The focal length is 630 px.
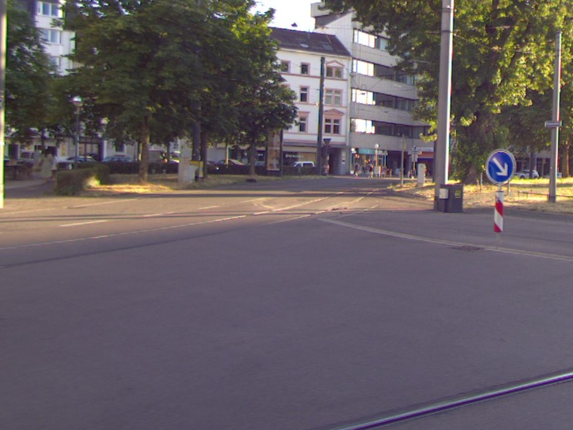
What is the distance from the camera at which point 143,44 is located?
27755mm

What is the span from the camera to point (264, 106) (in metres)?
47.5

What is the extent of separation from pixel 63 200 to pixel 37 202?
1.02 metres

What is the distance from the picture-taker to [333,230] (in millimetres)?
13179

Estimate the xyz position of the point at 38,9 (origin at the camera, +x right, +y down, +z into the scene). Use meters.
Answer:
(-26.27, -21.48, 72.22)

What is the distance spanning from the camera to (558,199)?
77.3 feet

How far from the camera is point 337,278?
310 inches

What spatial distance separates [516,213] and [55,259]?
14168 millimetres

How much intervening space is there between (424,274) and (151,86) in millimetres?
24599

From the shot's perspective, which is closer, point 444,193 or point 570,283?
point 570,283

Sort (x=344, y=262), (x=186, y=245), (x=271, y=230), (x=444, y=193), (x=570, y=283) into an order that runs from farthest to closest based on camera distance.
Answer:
(x=444, y=193), (x=271, y=230), (x=186, y=245), (x=344, y=262), (x=570, y=283)

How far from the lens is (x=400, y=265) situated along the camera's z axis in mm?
8746

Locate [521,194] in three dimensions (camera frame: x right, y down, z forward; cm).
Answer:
(1014, -80, 2592)

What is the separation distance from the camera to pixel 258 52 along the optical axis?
1548 inches

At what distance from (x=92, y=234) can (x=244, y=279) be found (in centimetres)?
537

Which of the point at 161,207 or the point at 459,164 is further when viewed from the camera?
the point at 459,164

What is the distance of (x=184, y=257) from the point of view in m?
9.57

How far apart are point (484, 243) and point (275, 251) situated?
397 centimetres

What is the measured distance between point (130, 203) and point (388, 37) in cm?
1943

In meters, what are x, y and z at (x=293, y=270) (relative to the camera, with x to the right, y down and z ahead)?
(0.12, 0.69, 8.43)

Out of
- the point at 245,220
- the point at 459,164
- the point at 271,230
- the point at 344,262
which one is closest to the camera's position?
the point at 344,262

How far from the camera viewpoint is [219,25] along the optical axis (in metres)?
31.5
